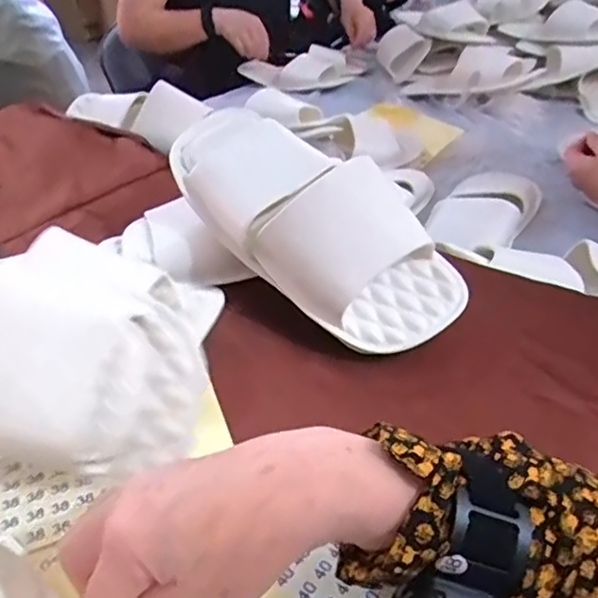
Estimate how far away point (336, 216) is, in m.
0.447
